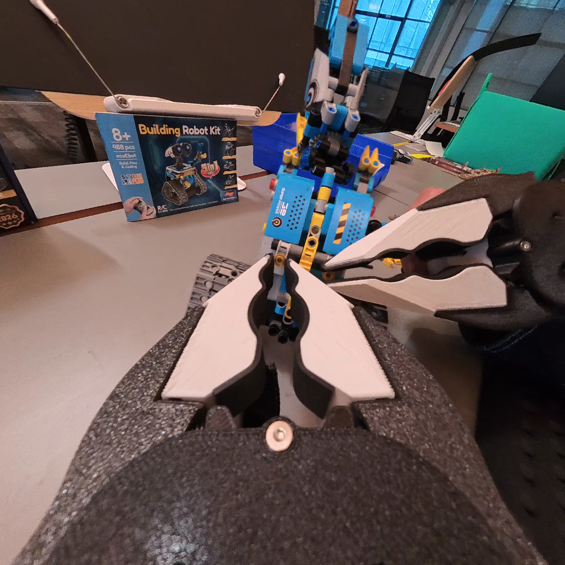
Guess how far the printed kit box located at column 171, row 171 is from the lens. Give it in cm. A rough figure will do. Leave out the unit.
34
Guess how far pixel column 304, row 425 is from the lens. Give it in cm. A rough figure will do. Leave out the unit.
19
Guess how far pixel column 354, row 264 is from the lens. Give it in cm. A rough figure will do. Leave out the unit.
14
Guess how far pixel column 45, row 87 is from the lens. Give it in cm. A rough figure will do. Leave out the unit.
24
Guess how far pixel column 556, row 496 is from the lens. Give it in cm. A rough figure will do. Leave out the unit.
17
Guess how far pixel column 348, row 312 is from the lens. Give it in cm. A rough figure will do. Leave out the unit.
9
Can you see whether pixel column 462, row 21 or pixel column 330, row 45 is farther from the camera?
pixel column 462, row 21
